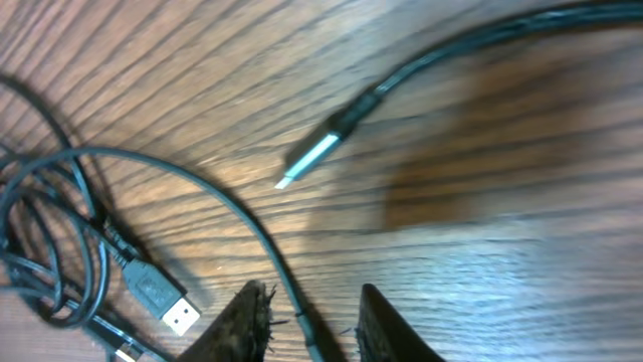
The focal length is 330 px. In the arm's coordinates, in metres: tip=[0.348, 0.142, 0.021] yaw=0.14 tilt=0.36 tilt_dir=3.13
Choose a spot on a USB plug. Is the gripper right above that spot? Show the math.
USB plug: at (159, 295)
Spot straight below the gripper: (346, 246)
Offset right in the picture ≈ -0.098 m
Offset up in the picture ≈ -0.051 m
Picture right, in the arm's axes = (cos(yaw), sin(yaw)) = (cos(0.14), sin(0.14)) = (0.990, 0.140)
Picture up, in the arm's axes = (-sin(yaw), cos(yaw)) = (-0.140, 0.990)
Move = offset right × picture right + offset up × picture up = -0.098 × (0.990, 0.140) + (-0.051) × (-0.140, 0.990) = (-0.090, -0.064) m
New position = tip + move = (0.348, 0.142) + (-0.090, -0.064) = (0.258, 0.078) m
Length of the move = √((-0.090)² + (-0.064)²) = 0.110 m
Lined up (within 0.02 m)? 0.110 ≥ 0.02, so no
